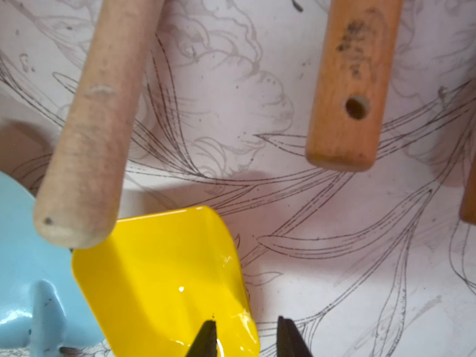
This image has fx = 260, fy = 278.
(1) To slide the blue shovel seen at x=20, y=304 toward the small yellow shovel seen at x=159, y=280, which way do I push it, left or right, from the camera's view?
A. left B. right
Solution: B
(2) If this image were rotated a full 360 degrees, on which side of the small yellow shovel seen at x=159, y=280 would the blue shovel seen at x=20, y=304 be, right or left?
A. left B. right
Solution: A
